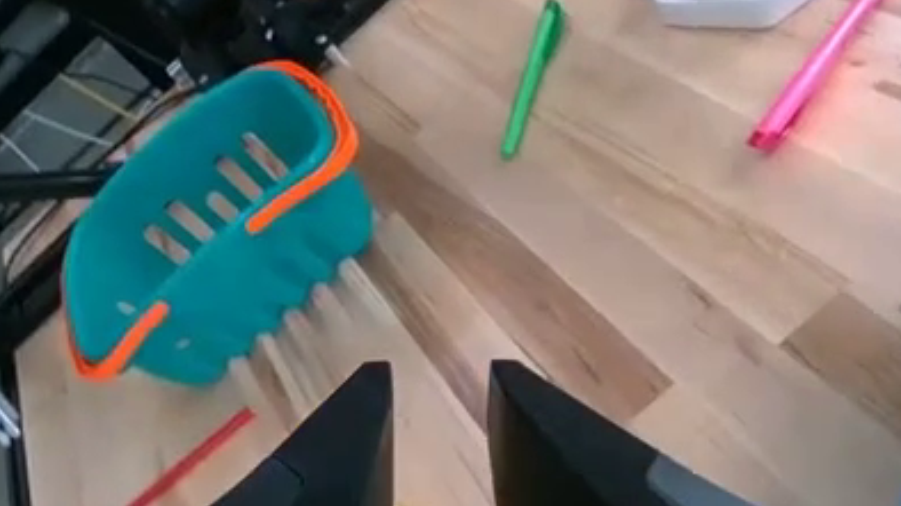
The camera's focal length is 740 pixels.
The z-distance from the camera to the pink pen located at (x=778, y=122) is 38.0 centimeters.
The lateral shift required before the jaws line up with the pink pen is 19.5 centimeters right.
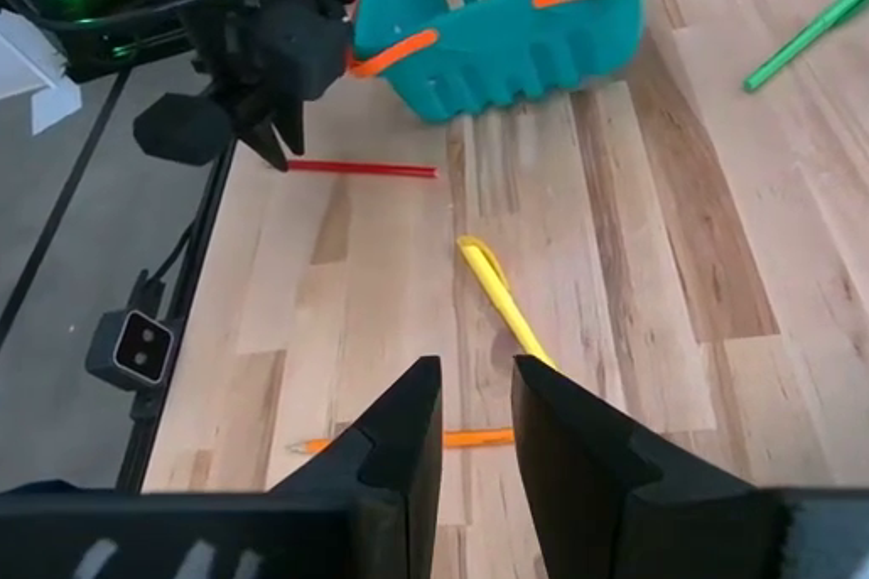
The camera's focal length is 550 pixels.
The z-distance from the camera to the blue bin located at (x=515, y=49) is 37.5 centimeters.
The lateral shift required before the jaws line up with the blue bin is 4.7 centimeters right.
